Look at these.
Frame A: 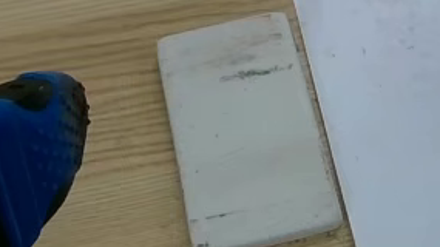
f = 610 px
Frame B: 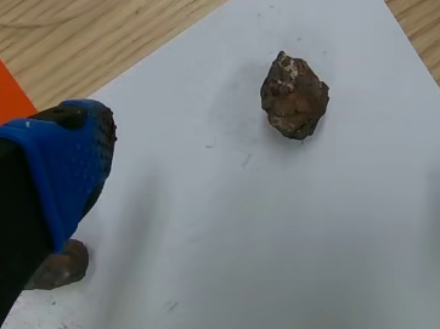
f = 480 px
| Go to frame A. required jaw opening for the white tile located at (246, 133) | 63 millimeters |
